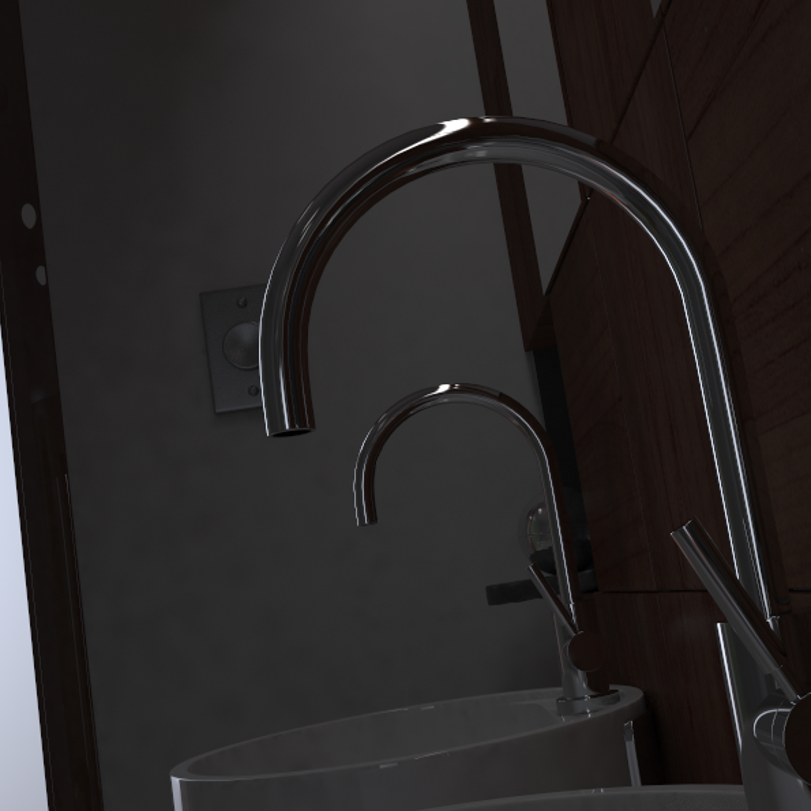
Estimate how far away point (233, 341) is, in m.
1.56
